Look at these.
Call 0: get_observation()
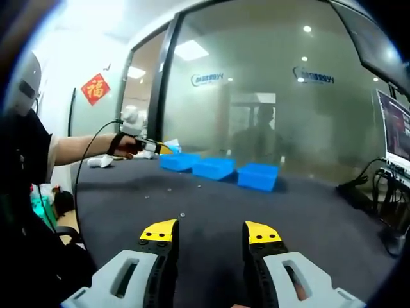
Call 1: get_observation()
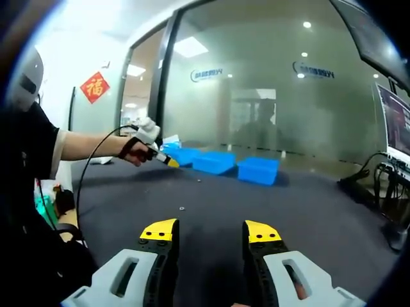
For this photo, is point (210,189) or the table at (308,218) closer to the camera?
The table at (308,218).

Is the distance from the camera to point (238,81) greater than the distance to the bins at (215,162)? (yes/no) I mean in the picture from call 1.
Yes.

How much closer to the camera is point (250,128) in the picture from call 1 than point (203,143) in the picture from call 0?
161 millimeters.

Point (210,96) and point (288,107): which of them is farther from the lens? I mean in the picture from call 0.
Point (210,96).

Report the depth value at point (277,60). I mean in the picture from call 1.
Roughly 524 millimeters.

